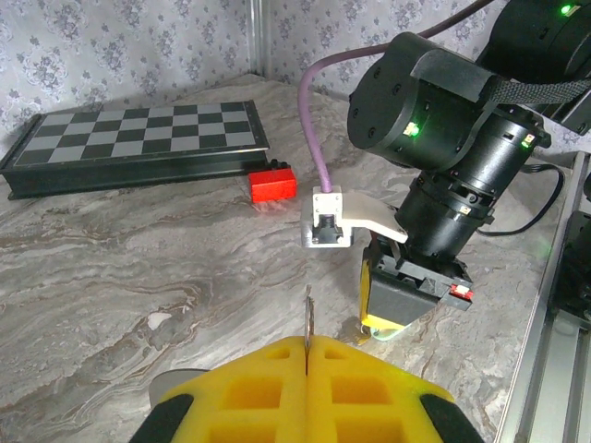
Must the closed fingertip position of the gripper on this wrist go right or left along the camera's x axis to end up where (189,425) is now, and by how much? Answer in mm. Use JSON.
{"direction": "left", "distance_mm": 18}

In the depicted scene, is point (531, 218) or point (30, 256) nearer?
point (30, 256)

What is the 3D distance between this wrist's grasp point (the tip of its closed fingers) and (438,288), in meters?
0.186

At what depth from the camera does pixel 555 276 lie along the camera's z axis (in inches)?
15.66

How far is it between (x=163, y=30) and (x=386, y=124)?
681mm

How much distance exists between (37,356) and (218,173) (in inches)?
12.04

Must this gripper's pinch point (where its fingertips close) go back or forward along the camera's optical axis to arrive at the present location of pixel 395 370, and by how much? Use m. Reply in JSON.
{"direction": "back", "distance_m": 0.021}

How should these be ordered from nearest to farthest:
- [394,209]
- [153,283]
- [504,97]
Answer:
1. [504,97]
2. [394,209]
3. [153,283]

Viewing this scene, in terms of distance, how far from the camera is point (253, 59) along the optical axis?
36.61 inches

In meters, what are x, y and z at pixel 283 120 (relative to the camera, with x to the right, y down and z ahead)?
(-0.032, -0.192, 0.684)

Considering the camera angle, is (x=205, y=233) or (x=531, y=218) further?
(x=531, y=218)

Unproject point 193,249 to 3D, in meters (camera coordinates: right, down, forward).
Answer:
(-0.123, 0.032, 0.417)

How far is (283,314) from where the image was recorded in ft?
1.159

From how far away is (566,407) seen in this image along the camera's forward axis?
0.293m

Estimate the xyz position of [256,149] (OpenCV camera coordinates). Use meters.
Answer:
(-0.063, -0.103, 0.518)

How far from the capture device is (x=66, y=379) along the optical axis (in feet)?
0.976

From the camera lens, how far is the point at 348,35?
2.553ft

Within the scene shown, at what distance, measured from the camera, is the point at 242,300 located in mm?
365

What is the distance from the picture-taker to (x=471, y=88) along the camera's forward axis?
0.200 meters

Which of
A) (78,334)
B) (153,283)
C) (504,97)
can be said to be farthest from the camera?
(153,283)

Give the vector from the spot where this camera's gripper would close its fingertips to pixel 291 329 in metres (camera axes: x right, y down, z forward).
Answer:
(-0.009, 0.066, 0.249)

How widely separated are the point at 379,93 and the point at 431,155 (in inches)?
1.86

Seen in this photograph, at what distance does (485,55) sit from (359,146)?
116 millimetres

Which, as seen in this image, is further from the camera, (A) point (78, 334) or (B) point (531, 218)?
(B) point (531, 218)

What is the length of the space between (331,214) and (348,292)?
0.148 metres

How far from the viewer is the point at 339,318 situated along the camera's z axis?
1.153ft

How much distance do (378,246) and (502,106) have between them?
127 mm
